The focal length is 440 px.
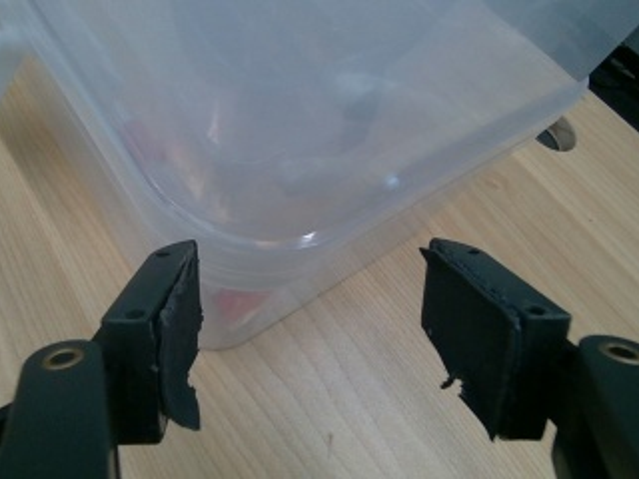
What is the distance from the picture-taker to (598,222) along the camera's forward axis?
12.65 inches

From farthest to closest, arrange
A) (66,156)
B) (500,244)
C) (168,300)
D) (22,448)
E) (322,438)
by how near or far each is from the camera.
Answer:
(500,244) → (66,156) → (322,438) → (168,300) → (22,448)

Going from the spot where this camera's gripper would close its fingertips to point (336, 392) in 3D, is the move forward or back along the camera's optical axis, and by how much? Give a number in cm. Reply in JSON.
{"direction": "forward", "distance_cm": 9.2}

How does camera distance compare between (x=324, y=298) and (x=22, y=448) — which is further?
(x=324, y=298)

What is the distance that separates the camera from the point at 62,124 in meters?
0.23

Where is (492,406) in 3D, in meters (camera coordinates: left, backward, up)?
(-0.030, -0.079, -0.029)

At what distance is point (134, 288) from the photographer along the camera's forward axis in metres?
0.08

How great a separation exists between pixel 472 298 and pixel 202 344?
0.14 m

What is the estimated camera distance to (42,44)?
0.454 feet

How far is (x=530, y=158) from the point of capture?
1.093 ft

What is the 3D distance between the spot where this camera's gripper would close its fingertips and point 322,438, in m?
0.12

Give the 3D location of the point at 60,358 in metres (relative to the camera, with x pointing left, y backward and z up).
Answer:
(0.040, -0.063, -0.018)

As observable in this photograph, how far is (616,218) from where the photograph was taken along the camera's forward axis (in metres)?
0.33

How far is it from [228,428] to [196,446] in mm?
15

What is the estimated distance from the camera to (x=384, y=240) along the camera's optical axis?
0.789 ft

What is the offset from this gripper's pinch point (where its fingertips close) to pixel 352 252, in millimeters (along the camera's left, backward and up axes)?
(-19, -113, 0)

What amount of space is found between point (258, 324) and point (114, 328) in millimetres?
143

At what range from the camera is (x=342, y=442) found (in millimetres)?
195

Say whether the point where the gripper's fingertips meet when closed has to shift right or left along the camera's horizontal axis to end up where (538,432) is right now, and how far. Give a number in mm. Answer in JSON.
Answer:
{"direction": "right", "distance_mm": 40}

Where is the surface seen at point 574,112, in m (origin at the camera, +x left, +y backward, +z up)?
(-0.210, -0.382, 0.106)

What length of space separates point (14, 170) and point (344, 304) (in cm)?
18.2

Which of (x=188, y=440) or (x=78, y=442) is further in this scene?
(x=188, y=440)

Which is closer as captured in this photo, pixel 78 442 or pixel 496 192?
pixel 78 442

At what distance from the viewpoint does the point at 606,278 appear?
296 mm

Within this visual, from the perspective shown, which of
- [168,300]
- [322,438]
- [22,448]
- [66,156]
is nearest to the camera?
[22,448]

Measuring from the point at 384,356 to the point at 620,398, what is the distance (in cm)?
16.5

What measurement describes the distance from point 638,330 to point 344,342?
19.1 centimetres
